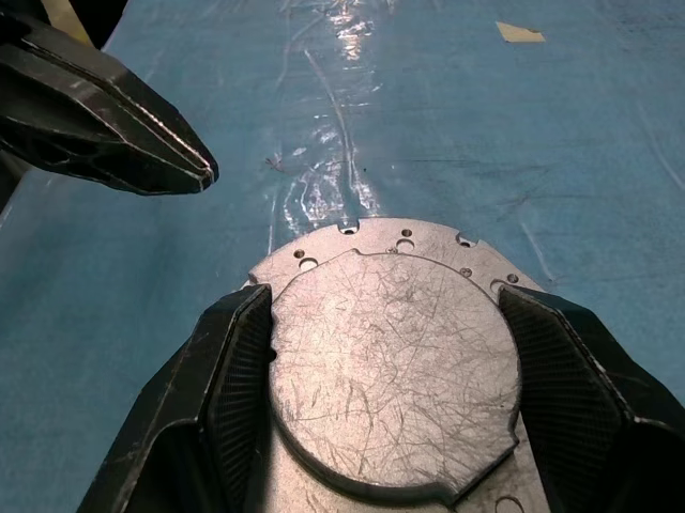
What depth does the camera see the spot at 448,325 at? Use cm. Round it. 9
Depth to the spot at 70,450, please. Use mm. 122
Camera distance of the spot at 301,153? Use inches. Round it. 8
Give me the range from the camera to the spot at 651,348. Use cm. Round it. 14
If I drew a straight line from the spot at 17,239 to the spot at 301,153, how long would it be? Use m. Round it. 0.13
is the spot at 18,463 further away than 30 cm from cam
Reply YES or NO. NO
